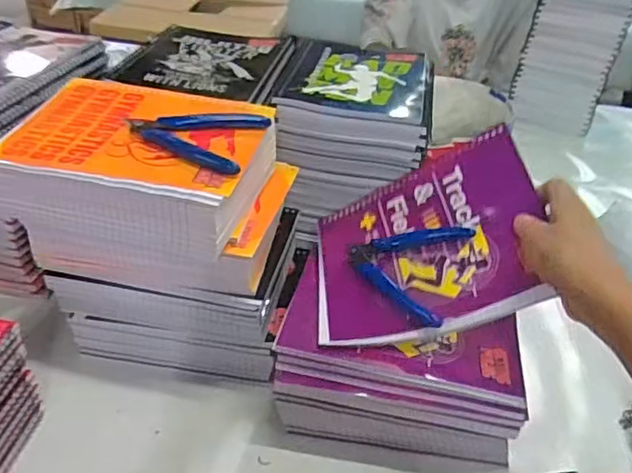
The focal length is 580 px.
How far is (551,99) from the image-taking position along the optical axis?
104.9 centimetres

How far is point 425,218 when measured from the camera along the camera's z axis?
20.12 inches

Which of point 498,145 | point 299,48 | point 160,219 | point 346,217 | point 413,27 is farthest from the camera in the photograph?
point 413,27

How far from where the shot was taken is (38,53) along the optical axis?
1.967ft

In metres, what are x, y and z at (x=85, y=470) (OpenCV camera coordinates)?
(-0.189, 0.192, 0.480)

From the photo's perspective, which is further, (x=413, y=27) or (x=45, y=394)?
(x=413, y=27)

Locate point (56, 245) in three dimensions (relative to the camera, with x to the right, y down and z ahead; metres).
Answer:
(-0.219, 0.007, 0.492)

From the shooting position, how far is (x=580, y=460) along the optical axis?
0.522m

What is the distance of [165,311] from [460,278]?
0.259 m

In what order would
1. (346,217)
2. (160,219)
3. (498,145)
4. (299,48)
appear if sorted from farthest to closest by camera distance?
1. (299,48)
2. (346,217)
3. (498,145)
4. (160,219)

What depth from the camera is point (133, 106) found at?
514mm

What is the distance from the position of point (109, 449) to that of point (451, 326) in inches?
12.01

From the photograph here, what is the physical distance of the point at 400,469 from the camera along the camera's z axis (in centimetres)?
51.1

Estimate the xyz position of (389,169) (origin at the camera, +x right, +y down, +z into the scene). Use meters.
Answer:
(0.072, -0.067, 0.578)

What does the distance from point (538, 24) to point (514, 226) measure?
0.683m

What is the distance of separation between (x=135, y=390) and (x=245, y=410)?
0.105 meters

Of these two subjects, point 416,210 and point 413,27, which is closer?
point 416,210

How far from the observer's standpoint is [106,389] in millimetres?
542

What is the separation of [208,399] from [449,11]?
1.050 m

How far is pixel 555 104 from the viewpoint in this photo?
105.1 centimetres

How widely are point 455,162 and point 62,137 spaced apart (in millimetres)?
326

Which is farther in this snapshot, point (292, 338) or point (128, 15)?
point (128, 15)

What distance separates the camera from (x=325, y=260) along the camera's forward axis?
0.541 m
